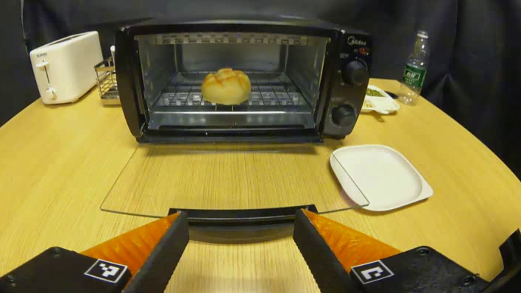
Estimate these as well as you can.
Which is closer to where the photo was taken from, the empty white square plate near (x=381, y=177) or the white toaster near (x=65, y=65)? the empty white square plate
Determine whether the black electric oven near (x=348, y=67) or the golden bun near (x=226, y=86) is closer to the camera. the black electric oven
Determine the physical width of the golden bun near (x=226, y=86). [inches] approximately 2.7 inches
